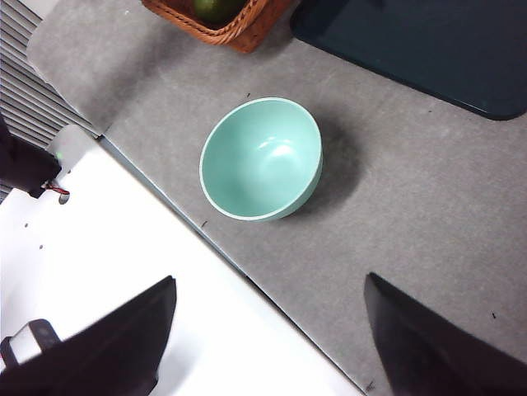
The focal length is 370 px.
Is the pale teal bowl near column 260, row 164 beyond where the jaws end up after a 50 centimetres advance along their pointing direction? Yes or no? no
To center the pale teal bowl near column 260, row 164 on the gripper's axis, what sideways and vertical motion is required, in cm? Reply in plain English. To center the pale teal bowl near column 260, row 164 on the tool axis, the gripper moves 1.0 centimetres to the left and 3.7 centimetres down.
